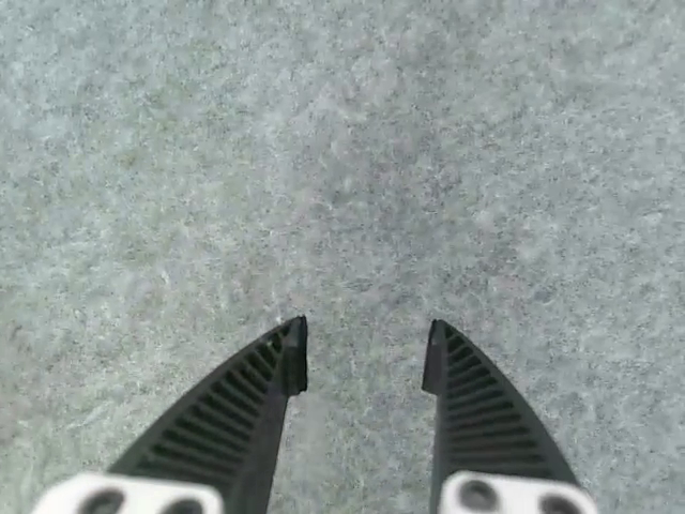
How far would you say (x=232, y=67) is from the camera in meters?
0.238

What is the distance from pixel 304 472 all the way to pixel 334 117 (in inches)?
6.38

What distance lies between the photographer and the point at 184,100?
0.240 meters

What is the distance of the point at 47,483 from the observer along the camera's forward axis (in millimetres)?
230

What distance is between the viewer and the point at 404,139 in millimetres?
222

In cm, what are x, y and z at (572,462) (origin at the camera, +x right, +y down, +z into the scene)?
(9.0, 8.3, 19.8)

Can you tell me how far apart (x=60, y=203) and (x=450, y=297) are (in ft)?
0.650

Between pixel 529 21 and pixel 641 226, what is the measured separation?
0.104 m

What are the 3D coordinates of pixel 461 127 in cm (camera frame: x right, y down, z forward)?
(5.0, -5.9, 21.9)

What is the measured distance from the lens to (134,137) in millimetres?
242

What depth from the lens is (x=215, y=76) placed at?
239 mm

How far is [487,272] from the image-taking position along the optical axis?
21.0cm

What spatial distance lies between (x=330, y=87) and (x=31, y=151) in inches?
6.27

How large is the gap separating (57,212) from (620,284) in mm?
267

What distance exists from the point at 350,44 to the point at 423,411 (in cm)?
17.2

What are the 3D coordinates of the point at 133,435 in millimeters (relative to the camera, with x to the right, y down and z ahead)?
(-103, 83, 228)

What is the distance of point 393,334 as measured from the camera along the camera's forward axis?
21.3cm

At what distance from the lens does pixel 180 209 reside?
9.23 inches
